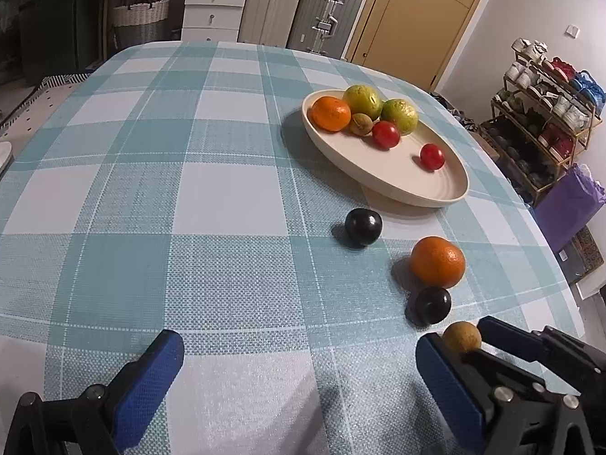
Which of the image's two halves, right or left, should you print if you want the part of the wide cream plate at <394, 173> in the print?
right
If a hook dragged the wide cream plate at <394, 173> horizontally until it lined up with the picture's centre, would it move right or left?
left
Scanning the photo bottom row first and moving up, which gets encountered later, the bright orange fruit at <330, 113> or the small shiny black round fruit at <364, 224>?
the bright orange fruit
